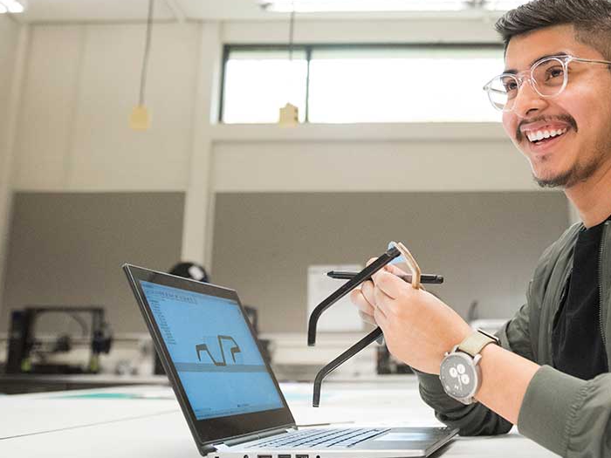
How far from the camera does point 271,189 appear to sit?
16.9 feet

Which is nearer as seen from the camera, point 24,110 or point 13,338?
point 13,338

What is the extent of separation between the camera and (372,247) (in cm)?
485

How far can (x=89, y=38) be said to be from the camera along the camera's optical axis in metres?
5.66

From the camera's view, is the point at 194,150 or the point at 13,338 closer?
the point at 13,338

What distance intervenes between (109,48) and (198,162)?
4.35ft

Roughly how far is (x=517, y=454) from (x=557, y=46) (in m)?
0.69

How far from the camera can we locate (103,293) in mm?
5064

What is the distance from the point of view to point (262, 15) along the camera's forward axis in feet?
17.5

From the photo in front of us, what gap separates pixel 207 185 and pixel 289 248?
2.77 feet

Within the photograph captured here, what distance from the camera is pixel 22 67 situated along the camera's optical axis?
5.65 m

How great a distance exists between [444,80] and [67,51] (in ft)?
10.4

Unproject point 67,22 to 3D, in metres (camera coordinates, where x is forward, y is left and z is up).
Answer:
(5.71, 1.99, 1.75)

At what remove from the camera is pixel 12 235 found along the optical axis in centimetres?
533

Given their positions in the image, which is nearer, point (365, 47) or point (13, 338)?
point (13, 338)

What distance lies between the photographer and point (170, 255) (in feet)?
16.8

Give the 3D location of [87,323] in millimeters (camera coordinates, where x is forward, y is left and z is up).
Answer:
(4968, 1603, -700)

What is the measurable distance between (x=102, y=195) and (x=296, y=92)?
175 centimetres

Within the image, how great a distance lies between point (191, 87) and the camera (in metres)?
5.43

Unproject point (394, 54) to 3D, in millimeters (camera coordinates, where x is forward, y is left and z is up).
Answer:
(5369, -750, 1456)

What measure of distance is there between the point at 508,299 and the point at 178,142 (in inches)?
113
